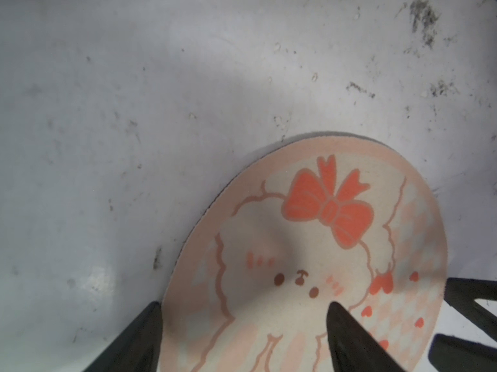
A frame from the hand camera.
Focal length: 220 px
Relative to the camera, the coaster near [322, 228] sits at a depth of 10.6 cm.
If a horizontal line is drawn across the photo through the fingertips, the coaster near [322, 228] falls above it.
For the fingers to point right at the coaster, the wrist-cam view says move up.
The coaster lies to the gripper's right.
